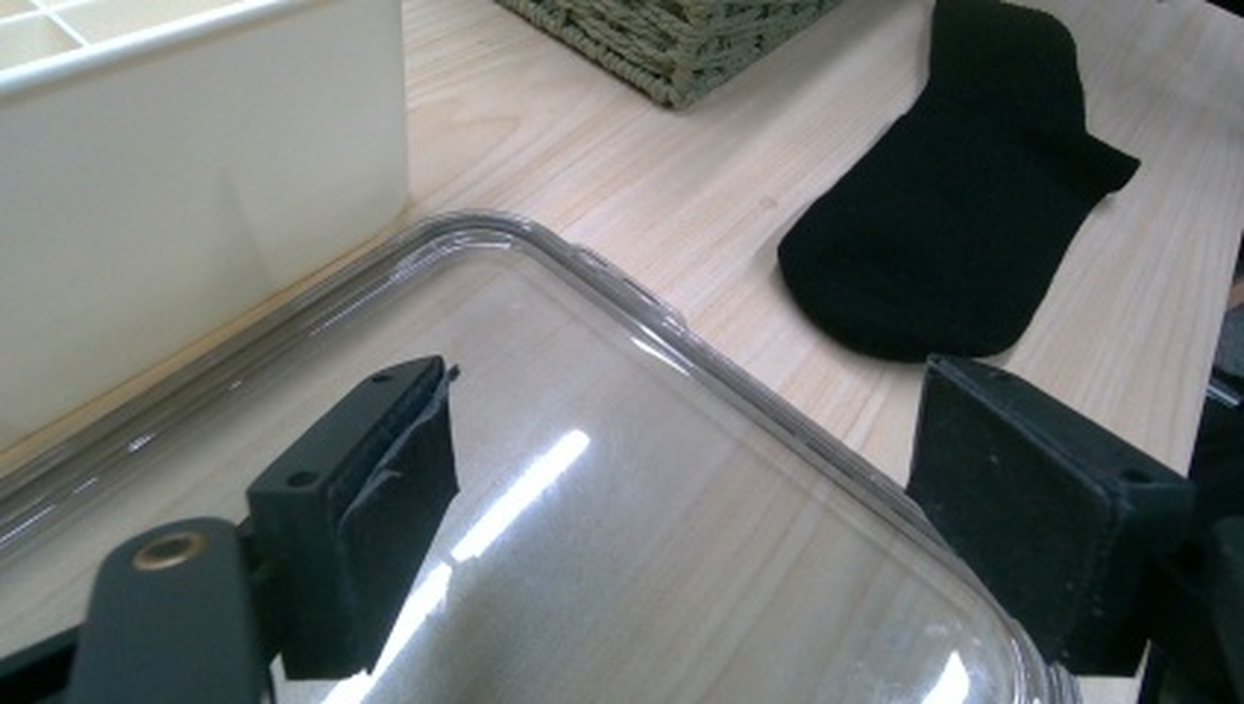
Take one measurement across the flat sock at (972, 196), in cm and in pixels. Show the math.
Real span: about 7.7 cm
Endpoints: (883, 139), (1063, 255)
Apparent span = sqrt((1063 - 883)^2 + (255 - 139)^2) = 214 px
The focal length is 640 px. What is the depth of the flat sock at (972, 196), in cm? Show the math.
Depth = focal length * real span / apparent span = 640 * 7.7 / 214 = 23.0 cm
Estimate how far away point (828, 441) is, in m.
0.169
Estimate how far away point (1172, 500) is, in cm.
6.3
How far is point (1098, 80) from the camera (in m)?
0.317
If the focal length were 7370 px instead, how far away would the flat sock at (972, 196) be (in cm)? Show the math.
Depth = focal length * real span / apparent span = 7370 * 7.7 / 214 = 265.2 cm
